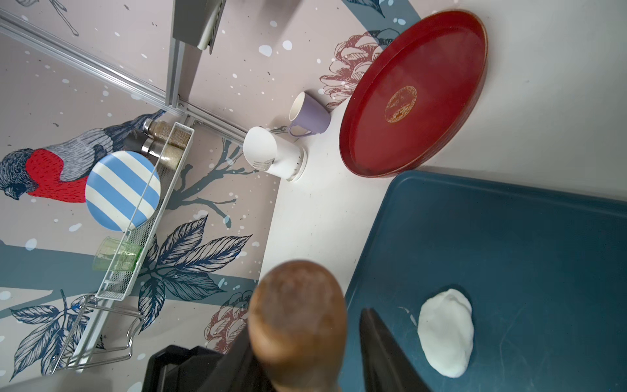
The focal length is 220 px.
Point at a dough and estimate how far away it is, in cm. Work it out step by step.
Location: (445, 321)
Opposite edges: (419, 337), (474, 331)
Span in the image = √((474 - 419)² + (337 - 331)²) = 55 px
Actual span ≈ 5.8 cm
Depth = focal length · actual span / span in the image = 220 · 5.8 / 55 = 23.2 cm
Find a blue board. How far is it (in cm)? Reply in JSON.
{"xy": [527, 248], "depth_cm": 21.7}
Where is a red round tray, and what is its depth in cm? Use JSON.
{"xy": [416, 93], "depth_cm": 40.3}
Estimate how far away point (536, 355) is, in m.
0.190
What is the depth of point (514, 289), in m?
0.215
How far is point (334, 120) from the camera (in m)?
0.636
